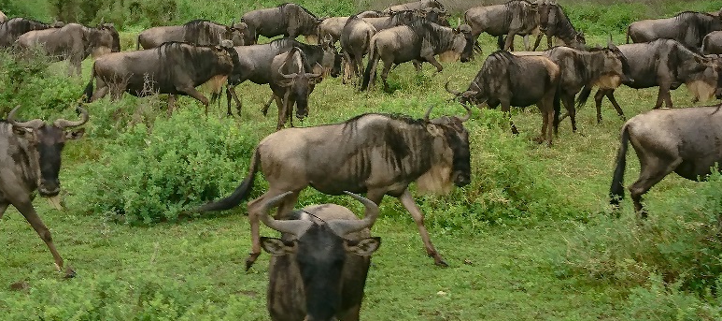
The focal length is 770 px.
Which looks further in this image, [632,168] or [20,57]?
[20,57]

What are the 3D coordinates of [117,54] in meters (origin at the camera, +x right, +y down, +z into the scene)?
(-3.85, -1.67, 12.26)

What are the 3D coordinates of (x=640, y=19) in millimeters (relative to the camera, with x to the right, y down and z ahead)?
(8079, -4080, 22022)

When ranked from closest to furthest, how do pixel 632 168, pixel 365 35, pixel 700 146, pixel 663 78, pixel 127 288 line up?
1. pixel 127 288
2. pixel 700 146
3. pixel 632 168
4. pixel 663 78
5. pixel 365 35

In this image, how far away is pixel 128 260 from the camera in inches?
289

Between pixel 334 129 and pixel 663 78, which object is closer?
pixel 334 129

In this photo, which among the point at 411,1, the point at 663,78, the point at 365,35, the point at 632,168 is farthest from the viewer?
the point at 411,1

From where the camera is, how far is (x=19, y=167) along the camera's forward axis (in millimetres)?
6957

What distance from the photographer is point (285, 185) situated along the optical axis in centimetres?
688

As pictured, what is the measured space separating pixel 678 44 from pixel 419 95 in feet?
14.8

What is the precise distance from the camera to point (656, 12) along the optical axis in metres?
22.7

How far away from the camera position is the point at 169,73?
12.3 m

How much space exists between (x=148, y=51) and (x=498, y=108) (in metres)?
5.68

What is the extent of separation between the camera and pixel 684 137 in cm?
698

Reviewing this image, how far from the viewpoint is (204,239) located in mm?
7996

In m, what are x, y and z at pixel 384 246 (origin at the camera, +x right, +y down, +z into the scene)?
(0.23, 0.84, 7.56)

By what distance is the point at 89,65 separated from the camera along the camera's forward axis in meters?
19.8

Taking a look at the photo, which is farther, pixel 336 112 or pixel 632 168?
pixel 336 112

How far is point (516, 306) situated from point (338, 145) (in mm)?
2085

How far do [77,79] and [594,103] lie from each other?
31.4 ft

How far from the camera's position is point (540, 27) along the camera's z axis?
1918 centimetres

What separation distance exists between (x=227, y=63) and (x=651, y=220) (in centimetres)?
833

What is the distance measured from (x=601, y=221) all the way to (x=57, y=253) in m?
4.95
